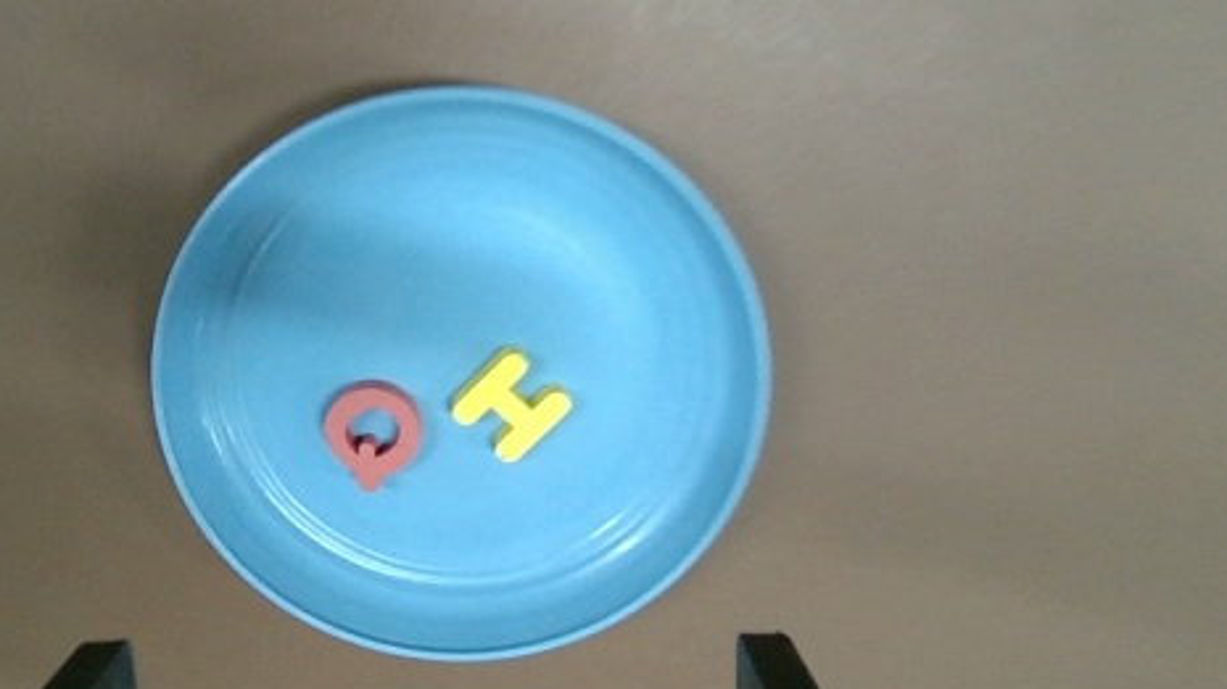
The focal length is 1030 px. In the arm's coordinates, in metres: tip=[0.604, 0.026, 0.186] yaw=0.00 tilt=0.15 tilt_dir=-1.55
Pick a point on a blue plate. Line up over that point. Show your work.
Blue plate: at (468, 273)
Going straight down, the gripper lands at: (467, 315)
Offset right in the picture ≈ 0.001 m
Offset up in the picture ≈ 0.015 m
Picture right, in the arm's axes = (cos(yaw), sin(yaw)) = (cos(0.00), sin(0.00)) = (1.000, 0.000)
Picture up, in the arm's axes = (-sin(yaw), cos(yaw)) = (0.000, 1.000)
Move = offset right · picture right + offset up · picture up = 0.001 · (1.000, 0.000) + 0.015 · (0.000, 1.000) = (0.001, 0.015) m
Target = tip + move = (0.604, 0.026) + (0.001, 0.015) = (0.605, 0.041) m
Length of the move = √(0.001² + 0.015²) = 0.015 m
Already lined up (within 0.02 m)? 0.015 < 0.02, so yes
